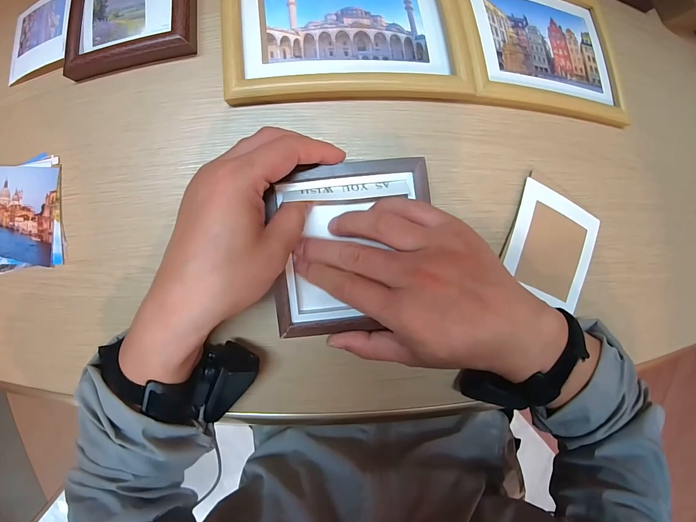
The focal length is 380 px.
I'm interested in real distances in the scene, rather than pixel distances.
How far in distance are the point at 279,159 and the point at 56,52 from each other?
0.244m

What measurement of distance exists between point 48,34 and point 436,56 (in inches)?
13.90

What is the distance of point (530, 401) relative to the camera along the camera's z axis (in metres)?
0.251

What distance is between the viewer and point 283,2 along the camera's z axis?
249 millimetres

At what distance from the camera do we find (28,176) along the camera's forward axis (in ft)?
0.797

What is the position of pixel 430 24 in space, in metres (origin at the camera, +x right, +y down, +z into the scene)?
(0.081, -0.197, 0.267)

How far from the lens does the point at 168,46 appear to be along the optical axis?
22.9cm

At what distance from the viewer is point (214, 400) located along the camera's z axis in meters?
0.246

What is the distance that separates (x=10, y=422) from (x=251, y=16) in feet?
2.523

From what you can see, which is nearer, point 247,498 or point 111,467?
point 111,467

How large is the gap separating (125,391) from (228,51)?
26.2cm

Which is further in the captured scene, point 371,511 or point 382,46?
point 382,46

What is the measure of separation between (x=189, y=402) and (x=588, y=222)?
0.379 meters

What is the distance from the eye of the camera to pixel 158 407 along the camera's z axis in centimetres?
21.3

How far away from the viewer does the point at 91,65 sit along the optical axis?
8.79 inches

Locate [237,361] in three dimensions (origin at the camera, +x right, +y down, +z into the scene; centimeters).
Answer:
(-7.5, 7.0, 24.4)

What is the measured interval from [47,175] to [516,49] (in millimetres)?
438

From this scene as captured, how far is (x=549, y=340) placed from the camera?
23.1 cm

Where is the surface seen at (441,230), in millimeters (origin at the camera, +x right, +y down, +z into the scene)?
(60, -19, 234)

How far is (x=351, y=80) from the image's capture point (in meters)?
0.257
